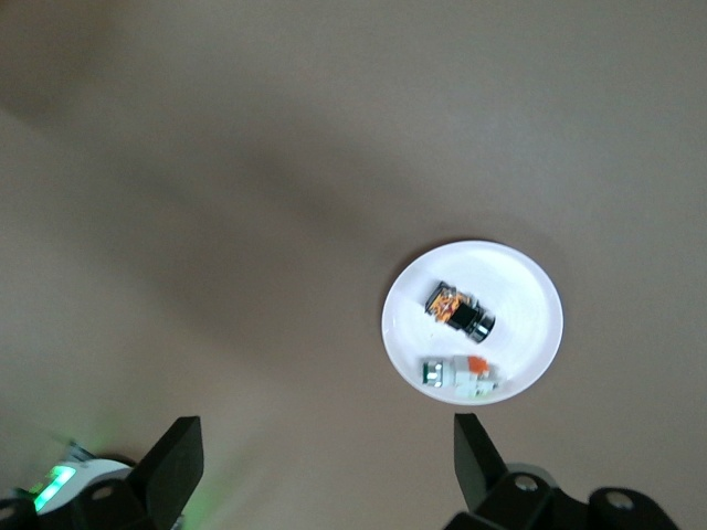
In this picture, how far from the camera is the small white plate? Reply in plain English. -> That's 43.9 centimeters.
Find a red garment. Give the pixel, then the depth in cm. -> This photo doesn't show any red garment.
